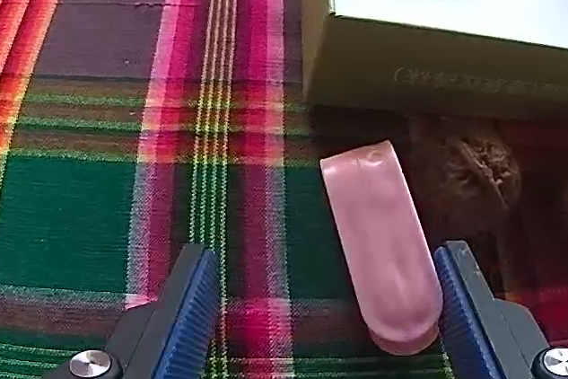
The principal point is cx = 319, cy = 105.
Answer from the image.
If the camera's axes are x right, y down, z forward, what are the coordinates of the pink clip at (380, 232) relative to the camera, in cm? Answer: 1.2, 2.6, 11.9
